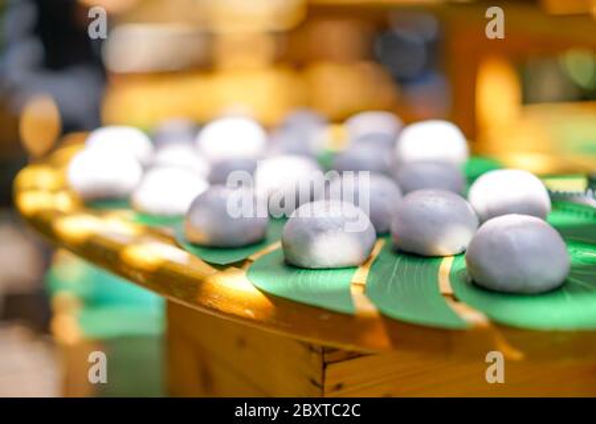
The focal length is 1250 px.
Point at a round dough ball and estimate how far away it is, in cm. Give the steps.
Location: (518, 255)
Opposite edges: (466, 252), (570, 261)
Size in the image = √((570 − 466)² + (261 − 252)²) = 104 px
True size ≈ 6.5 cm
Depth = focal length × true size ÷ size in the image = 1250 × 6.5 ÷ 104 = 78.1 cm
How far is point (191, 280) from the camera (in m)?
0.832
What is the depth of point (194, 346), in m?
1.097
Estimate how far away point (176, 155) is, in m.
1.087
